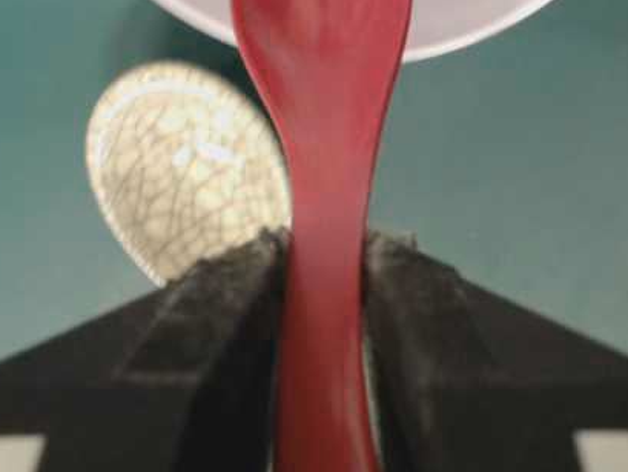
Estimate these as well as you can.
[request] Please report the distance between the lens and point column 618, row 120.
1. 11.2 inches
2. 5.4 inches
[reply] 1. 11.2 inches
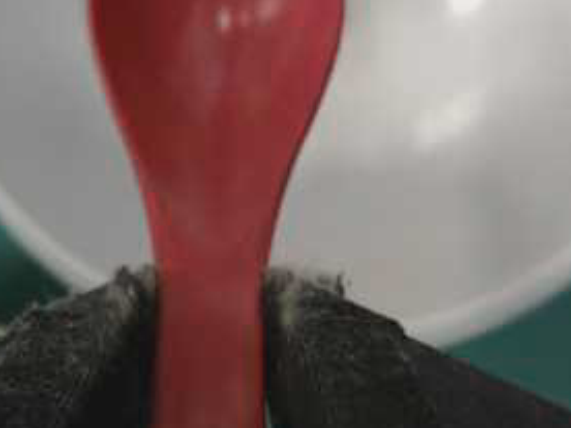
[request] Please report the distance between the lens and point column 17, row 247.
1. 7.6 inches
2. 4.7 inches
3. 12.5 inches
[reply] 3. 12.5 inches
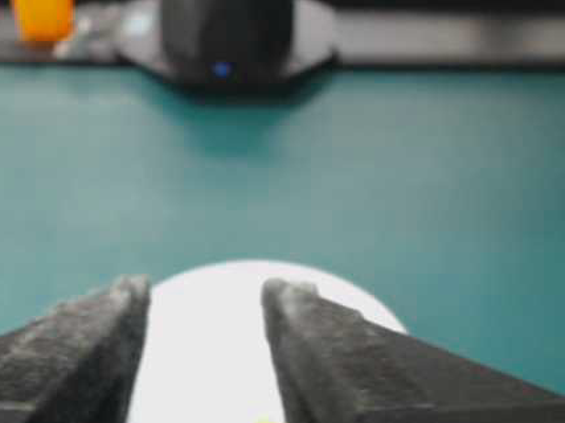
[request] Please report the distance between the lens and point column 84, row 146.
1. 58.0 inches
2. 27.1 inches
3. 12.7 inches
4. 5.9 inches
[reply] 2. 27.1 inches
